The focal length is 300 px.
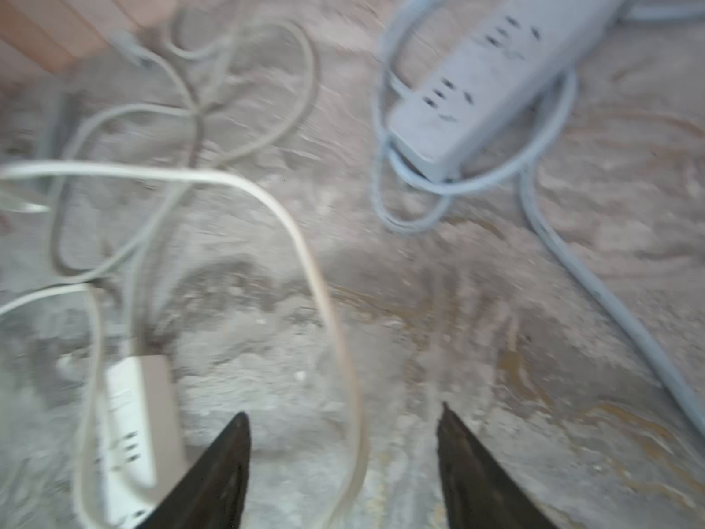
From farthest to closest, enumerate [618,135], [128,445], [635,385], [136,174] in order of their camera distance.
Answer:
[136,174] > [128,445] > [618,135] > [635,385]

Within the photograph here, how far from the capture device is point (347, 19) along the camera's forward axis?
257mm

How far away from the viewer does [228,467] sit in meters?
0.076

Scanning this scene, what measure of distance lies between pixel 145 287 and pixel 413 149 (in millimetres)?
246

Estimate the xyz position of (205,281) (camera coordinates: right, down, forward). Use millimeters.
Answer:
(-118, 12, 235)

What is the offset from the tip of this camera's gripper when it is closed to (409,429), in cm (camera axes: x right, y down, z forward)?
(3.3, 3.5, 6.9)

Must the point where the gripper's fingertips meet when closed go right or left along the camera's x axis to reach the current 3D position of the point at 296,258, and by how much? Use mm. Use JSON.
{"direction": "left", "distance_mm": 40}

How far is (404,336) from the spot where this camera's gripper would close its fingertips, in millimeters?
88

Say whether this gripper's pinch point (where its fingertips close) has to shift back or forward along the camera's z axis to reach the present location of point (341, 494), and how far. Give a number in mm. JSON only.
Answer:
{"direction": "forward", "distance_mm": 69}

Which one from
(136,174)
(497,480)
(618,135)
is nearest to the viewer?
(497,480)

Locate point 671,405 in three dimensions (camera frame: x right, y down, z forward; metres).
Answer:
(0.141, 0.058, 0.134)

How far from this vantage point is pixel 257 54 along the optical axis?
11.16 inches

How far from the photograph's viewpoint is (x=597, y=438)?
0.140 meters

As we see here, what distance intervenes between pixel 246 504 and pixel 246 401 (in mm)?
55

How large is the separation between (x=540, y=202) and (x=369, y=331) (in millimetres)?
122

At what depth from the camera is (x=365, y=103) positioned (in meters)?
0.227

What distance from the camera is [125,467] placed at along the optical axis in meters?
0.187

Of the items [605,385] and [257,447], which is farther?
[257,447]

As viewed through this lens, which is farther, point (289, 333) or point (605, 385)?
point (289, 333)

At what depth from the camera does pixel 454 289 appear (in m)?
0.174

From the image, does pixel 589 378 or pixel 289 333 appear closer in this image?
pixel 589 378

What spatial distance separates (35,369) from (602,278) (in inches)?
17.93

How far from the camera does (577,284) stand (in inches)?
6.14

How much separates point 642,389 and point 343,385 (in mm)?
146

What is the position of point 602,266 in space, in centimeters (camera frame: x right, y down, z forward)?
(12.8, 0.1, 15.4)

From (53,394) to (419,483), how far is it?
319mm

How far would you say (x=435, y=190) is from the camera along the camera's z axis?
18.1cm
